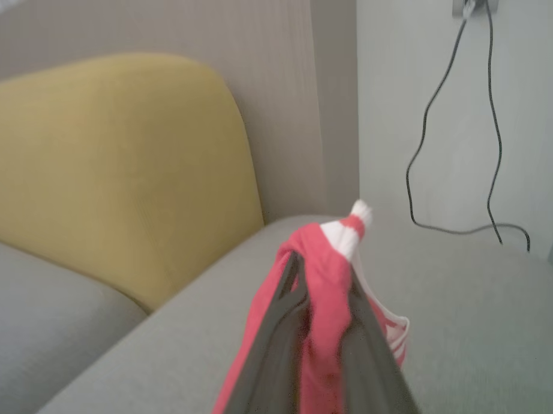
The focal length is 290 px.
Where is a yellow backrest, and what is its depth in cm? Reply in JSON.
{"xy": [94, 166], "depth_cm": 41.9}
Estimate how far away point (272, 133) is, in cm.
63.5
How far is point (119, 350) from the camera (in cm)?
32.7
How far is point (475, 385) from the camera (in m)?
0.27
